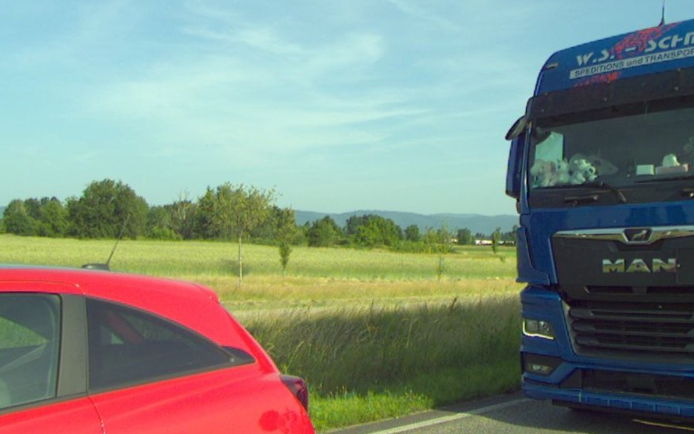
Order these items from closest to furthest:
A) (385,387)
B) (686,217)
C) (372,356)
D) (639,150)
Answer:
(686,217) → (639,150) → (385,387) → (372,356)

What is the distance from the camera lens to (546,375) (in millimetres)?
7907

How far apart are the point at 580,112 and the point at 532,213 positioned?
1.03m

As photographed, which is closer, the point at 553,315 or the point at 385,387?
the point at 553,315

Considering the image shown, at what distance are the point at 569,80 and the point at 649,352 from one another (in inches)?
102

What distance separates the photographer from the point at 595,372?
7.70 metres

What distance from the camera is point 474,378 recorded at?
10.4 m

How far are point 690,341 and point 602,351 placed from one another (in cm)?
72

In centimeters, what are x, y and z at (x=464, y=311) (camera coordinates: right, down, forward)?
(292, 234, 2071)

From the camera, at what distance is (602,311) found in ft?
25.0

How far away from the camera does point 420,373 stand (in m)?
11.3

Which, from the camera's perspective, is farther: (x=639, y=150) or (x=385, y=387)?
(x=385, y=387)

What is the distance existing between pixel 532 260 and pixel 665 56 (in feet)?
6.81

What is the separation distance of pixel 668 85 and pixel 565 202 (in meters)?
1.27

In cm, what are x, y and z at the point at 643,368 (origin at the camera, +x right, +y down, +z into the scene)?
(253, 128, 731)

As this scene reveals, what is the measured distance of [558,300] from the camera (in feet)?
25.7

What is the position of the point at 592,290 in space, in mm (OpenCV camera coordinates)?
(2195, 660, 7639)

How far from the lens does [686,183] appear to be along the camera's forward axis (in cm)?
722

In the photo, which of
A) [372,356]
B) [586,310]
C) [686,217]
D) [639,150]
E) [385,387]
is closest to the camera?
[686,217]

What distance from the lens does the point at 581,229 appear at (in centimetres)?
770

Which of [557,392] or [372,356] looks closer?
[557,392]

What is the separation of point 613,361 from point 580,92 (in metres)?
2.47

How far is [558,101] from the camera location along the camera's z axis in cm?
816
